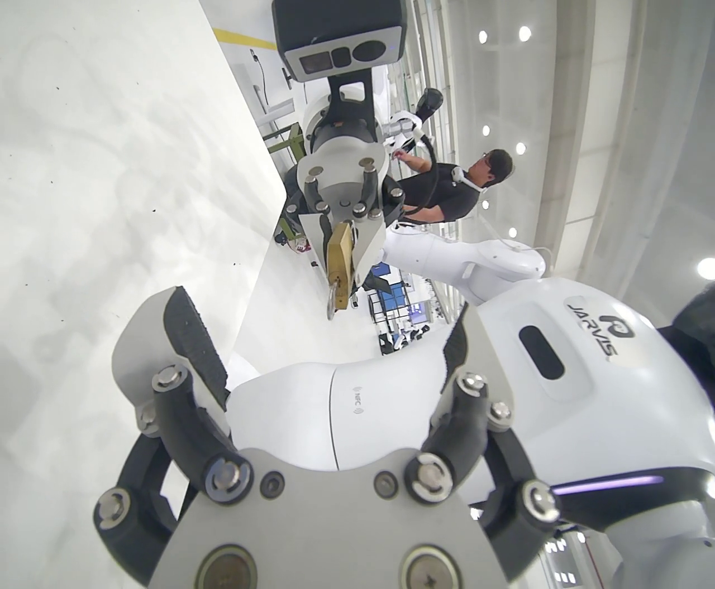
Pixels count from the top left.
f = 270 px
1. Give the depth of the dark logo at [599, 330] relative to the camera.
0.263 meters
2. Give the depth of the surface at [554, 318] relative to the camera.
0.292 meters
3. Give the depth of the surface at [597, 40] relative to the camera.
2.462 meters
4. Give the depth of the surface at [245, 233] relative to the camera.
0.428 meters
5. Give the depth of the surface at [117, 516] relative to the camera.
0.057 meters
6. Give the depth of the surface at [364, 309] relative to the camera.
5.387 meters
